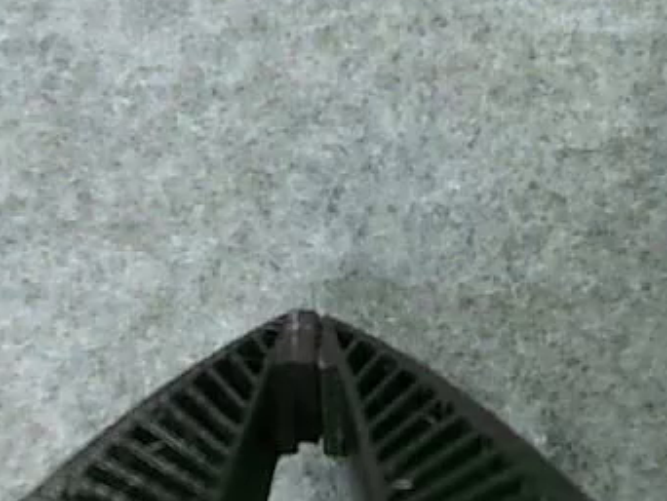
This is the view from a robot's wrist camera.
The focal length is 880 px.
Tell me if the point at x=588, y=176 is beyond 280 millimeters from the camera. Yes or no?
no
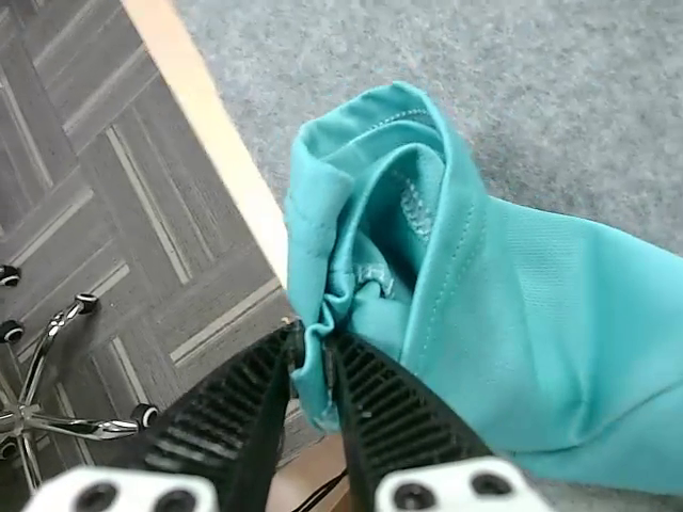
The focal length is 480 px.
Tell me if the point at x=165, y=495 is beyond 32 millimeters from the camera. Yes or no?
yes
